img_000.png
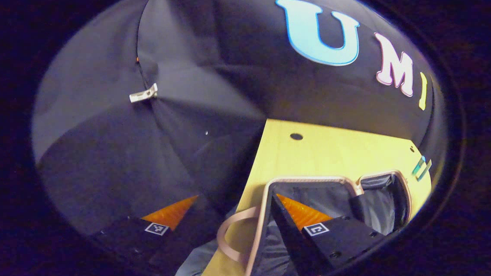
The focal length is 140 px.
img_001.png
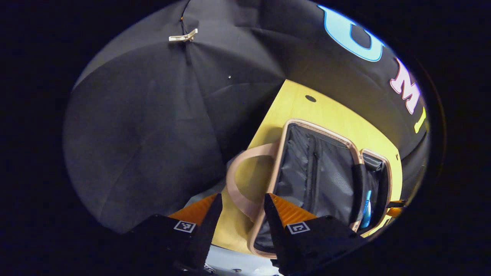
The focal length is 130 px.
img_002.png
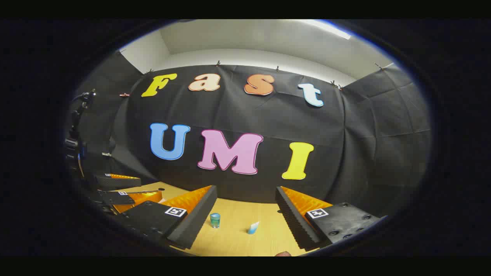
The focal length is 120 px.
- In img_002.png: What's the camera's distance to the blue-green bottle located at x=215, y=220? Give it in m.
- Somewhere near 0.352 metres.
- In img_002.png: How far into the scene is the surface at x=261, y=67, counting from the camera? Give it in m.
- Approximately 0.752 metres.
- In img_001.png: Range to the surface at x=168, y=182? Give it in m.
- The camera is 0.457 metres from the surface at x=168, y=182.
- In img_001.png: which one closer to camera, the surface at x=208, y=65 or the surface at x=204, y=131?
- the surface at x=208, y=65
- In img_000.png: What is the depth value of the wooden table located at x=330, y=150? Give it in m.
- Around 0.461 metres.
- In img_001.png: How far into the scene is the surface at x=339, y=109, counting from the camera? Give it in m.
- I'd say 0.465 metres.
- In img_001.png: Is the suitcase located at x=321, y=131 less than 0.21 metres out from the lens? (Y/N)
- N.
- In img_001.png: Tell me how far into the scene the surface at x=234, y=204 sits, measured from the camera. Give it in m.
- I'd say 0.187 metres.
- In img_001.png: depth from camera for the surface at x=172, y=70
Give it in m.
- That's 0.257 metres.
